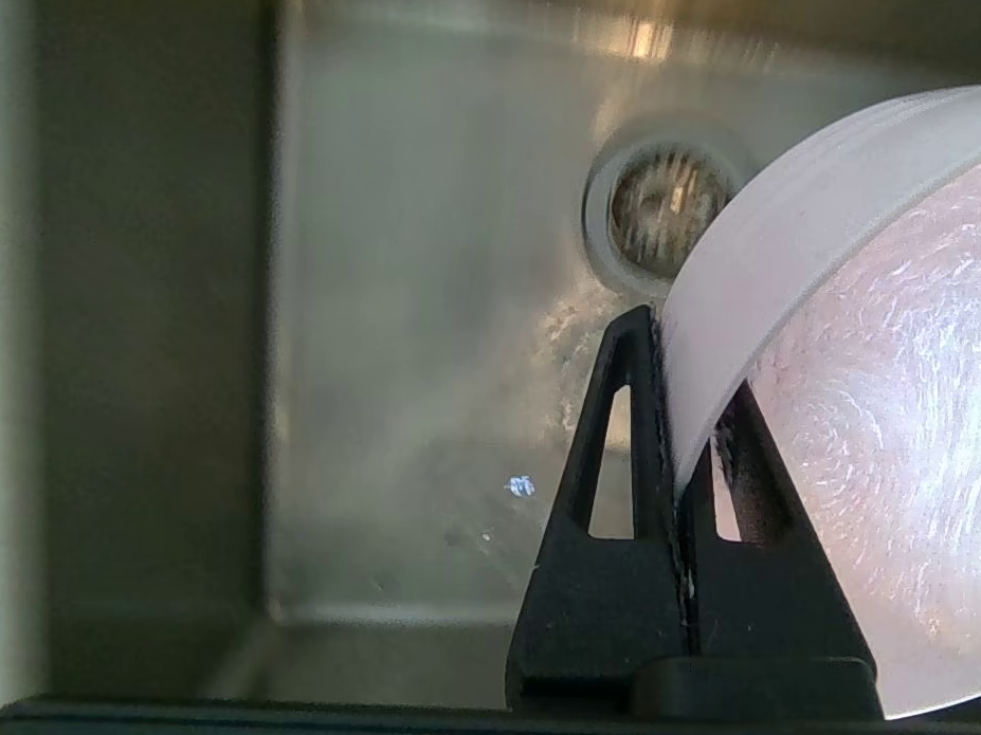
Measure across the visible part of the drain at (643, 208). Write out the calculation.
Real size ≈ 11.6 cm
Opposite edges: (597, 272), (704, 125)
Apparent size = √((704 - 597)² + (272 - 125)²) = 182 px
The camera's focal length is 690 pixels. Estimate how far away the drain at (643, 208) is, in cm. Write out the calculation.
Distance = focal length × real size / apparent size = 690 × 11.6 / 182 = 44.0 cm
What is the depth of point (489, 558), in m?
0.461
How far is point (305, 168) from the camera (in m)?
0.400
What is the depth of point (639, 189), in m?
0.439
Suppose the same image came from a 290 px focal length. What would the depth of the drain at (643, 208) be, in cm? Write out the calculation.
Distance = focal length × real size / apparent size = 290 × 11.6 / 182 = 18.5 cm
